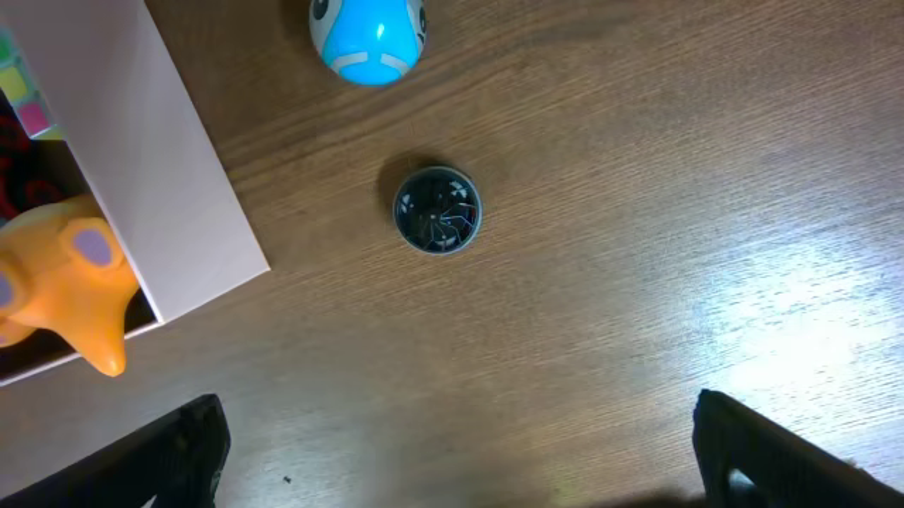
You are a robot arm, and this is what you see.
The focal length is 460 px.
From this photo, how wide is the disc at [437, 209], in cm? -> 5.1cm
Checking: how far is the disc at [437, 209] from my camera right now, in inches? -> 10.5in
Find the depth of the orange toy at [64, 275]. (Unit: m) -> 0.228m
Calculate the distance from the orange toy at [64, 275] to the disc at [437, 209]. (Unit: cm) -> 19.4cm
